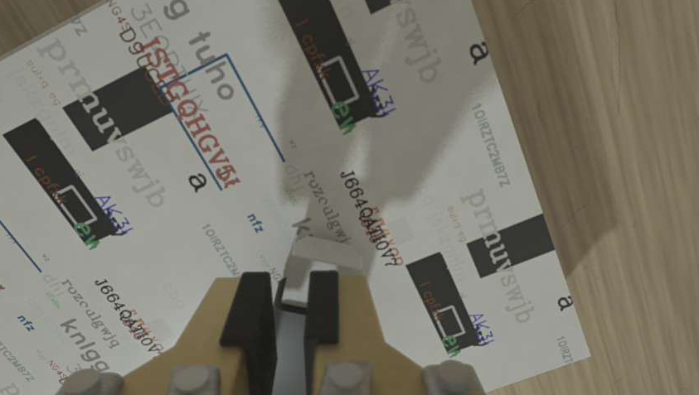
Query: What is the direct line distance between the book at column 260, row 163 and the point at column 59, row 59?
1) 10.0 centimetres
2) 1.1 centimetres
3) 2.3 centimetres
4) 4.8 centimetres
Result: 4) 4.8 centimetres
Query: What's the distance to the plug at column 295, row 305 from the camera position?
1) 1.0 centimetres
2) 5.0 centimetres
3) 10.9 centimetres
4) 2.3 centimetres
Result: 3) 10.9 centimetres
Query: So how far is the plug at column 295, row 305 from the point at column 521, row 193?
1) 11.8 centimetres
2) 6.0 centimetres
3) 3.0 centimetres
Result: 2) 6.0 centimetres
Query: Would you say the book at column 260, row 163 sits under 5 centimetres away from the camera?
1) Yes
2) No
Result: 2) No
